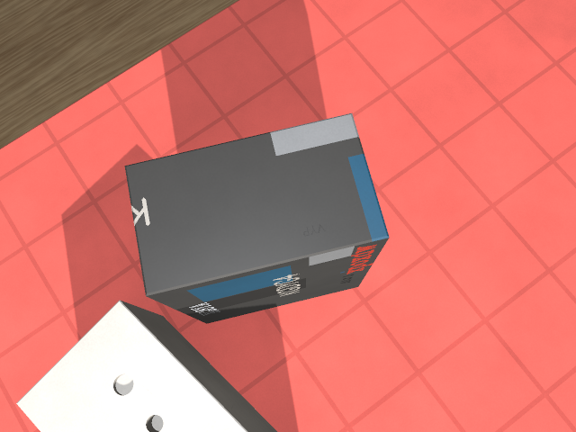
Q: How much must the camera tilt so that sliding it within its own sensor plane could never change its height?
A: 16°
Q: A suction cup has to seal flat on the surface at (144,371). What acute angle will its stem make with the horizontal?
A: 90°
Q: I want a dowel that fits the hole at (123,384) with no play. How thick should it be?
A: 0.9 cm
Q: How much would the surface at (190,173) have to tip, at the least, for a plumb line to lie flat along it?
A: 90°
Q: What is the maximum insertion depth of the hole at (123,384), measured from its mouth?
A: 0.3 cm
